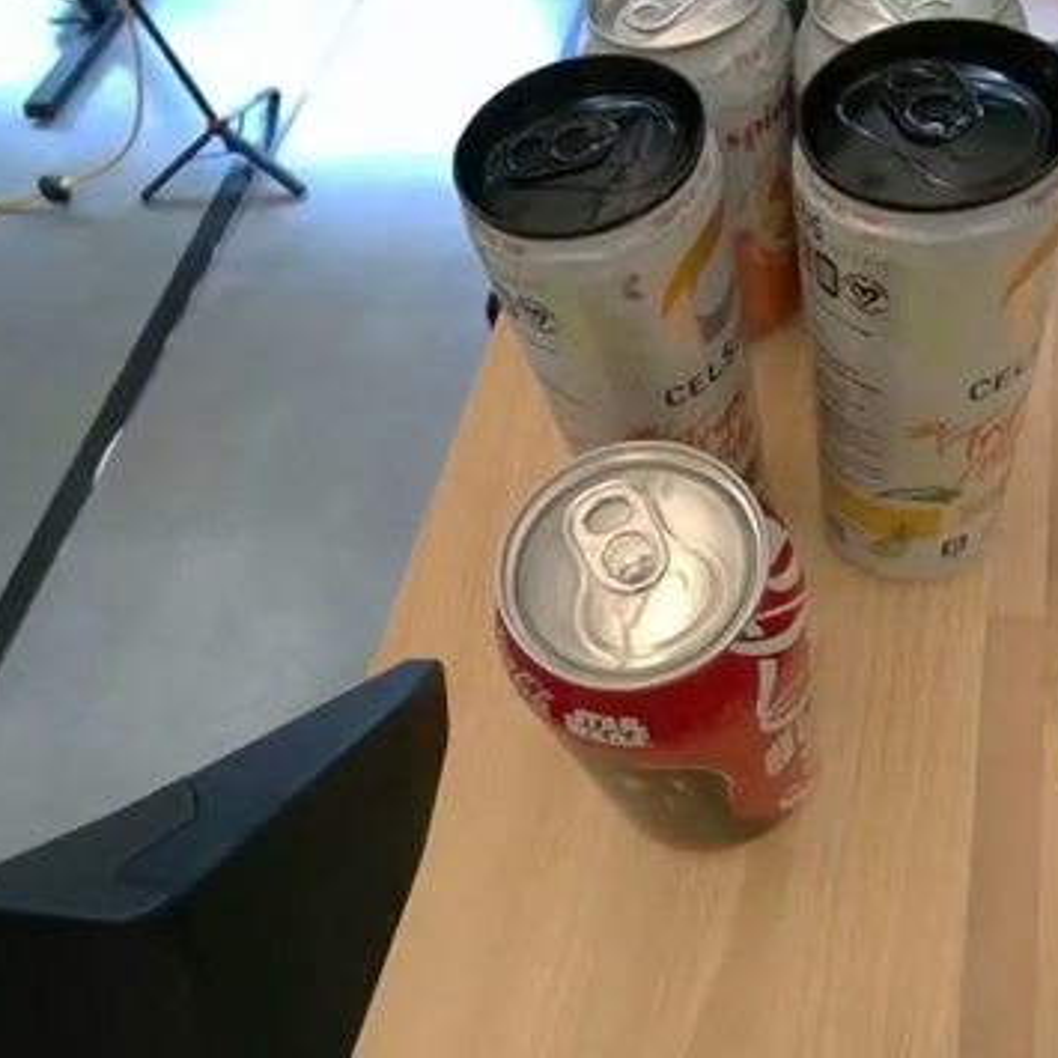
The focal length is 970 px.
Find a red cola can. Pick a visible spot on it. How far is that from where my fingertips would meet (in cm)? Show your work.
Where the fingertips would meet: pixel (747, 700), depth ≈ 11.0 cm
Red cola can: pixel (666, 657), depth ≈ 17.6 cm
Ahead = object depth - fingertip depth = 17.6 - 11.0 = 6.6 cm
Right of the fingertips ≈ -0.9 cm
Down from the fingertips ≈ 0.4 cm
Total distance = √(ahead² + right² + down²) = √(6.6² + (-0.9)² + 0.4²) = 6.7 cm
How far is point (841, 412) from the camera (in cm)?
24.0
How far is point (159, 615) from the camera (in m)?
1.563
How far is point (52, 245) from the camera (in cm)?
208.6
